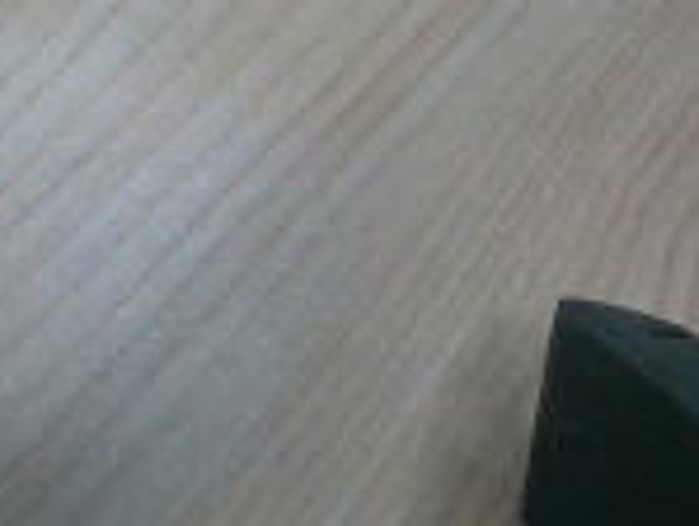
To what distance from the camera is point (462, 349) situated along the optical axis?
12.4 cm

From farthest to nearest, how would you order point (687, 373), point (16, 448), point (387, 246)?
point (387, 246) → point (16, 448) → point (687, 373)

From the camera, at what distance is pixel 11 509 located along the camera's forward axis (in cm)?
10.4

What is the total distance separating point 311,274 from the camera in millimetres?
125

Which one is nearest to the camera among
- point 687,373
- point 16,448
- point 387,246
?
point 687,373

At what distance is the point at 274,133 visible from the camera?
0.135 m

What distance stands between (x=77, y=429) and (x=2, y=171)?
0.120 feet

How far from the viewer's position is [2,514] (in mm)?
103

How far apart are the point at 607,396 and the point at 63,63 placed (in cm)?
8.5

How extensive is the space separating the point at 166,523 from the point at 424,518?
2.8 centimetres

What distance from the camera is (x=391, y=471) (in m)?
0.114

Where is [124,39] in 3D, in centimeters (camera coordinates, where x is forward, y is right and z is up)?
(13.9, -3.1, 3.1)

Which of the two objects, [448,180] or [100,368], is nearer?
[100,368]

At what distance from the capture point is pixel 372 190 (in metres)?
0.133

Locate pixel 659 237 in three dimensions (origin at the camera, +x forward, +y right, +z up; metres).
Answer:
(0.137, 0.037, 0.003)

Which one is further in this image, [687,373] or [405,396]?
[405,396]

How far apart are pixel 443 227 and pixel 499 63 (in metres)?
0.028

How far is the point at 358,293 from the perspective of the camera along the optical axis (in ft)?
0.410

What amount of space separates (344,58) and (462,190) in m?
0.025

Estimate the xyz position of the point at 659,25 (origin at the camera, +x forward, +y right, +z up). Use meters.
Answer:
(0.156, 0.041, 0.032)

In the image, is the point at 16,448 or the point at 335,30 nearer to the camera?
the point at 16,448

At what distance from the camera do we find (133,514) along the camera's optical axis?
0.349 ft
